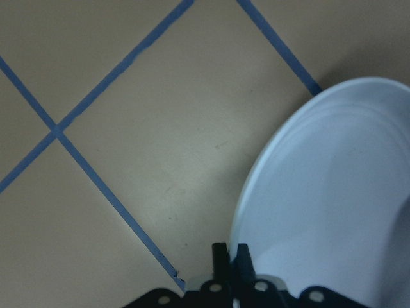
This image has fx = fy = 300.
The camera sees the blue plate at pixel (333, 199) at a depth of twenty-one centimetres.
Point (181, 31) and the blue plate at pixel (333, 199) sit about twenty-two centimetres from each other.
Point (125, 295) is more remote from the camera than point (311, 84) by five centimetres.
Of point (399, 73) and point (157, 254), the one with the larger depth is point (157, 254).
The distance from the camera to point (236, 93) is thirty centimetres.
